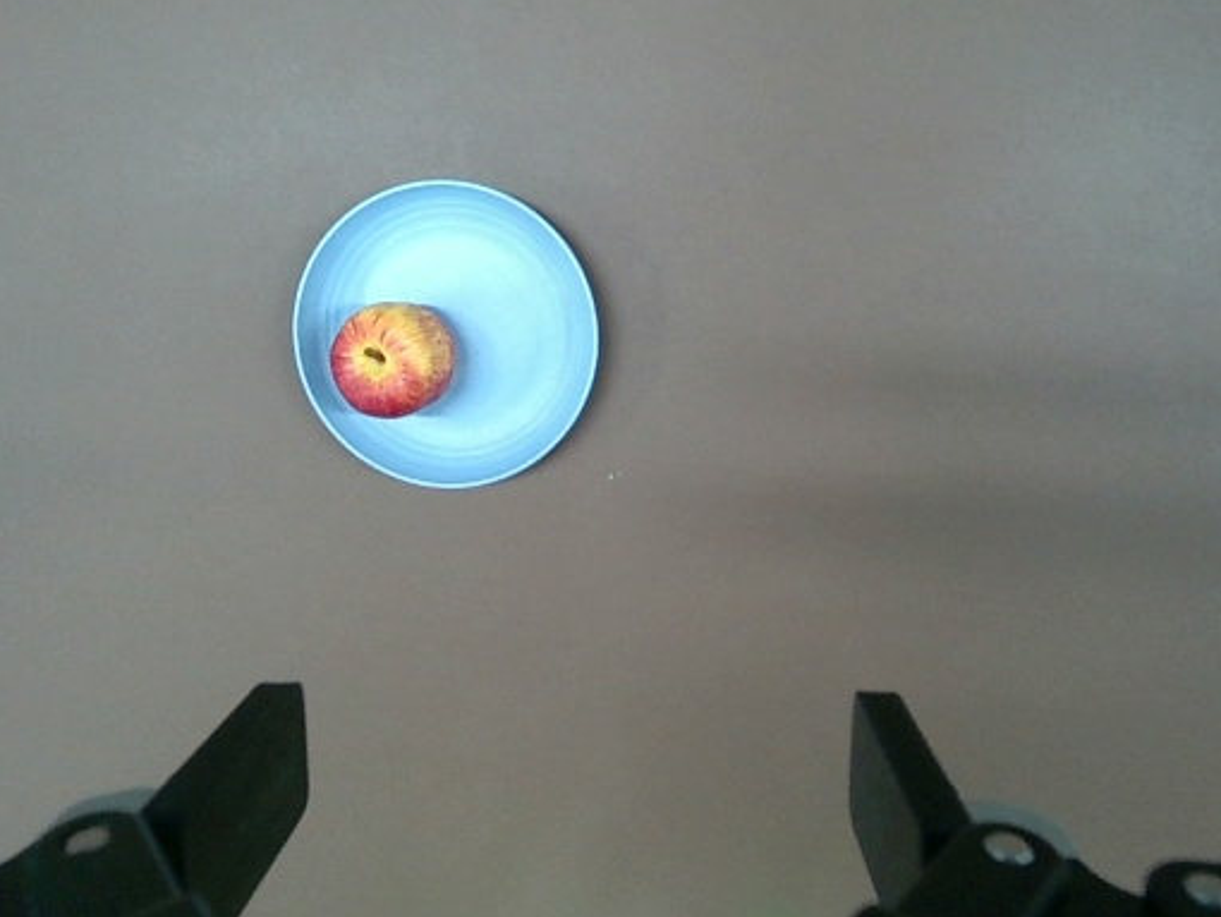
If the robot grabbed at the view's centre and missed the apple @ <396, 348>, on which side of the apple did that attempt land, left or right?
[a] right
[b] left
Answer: a
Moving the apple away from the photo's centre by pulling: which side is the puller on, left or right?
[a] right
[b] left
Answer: b
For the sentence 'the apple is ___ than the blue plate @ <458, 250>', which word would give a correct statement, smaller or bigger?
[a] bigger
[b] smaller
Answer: b
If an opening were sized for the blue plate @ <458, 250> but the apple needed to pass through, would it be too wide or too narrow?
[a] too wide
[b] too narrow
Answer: a
